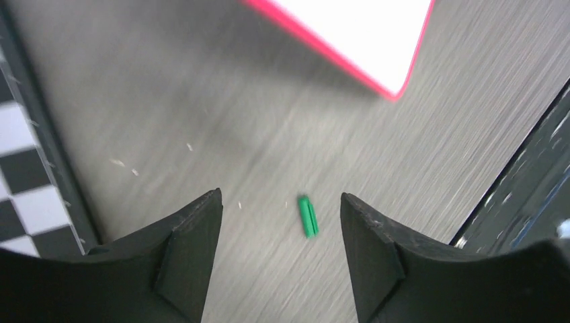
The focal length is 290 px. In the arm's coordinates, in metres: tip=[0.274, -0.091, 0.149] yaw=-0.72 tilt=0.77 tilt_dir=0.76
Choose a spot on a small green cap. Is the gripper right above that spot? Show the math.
Small green cap: pixel (307, 216)
Going straight down, the gripper lands at: (269, 167)
Error right in the image ≈ 0.037 m
Error up in the image ≈ -0.050 m
Image right, in the arm's axes = (cos(yaw), sin(yaw)) = (cos(-0.72), sin(-0.72)) = (0.752, -0.659)
Image up, in the arm's axes = (-sin(yaw), cos(yaw)) = (0.659, 0.752)
Move = error right · image right + error up · image up = 0.037 · (0.752, -0.659) + (-0.050) · (0.659, 0.752) = (-0.005, -0.062) m
Goal = tip + move = (0.274, -0.091) + (-0.005, -0.062) = (0.269, -0.153) m
Distance to move = √((-0.005)² + (-0.062)²) = 0.062 m
Lined up (within 0.02 m)? 0.062 ≥ 0.02, so no
